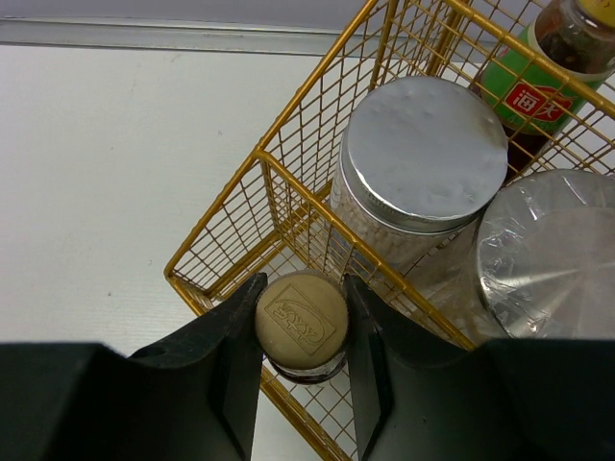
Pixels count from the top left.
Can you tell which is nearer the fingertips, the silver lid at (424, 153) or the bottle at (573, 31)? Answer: the silver lid
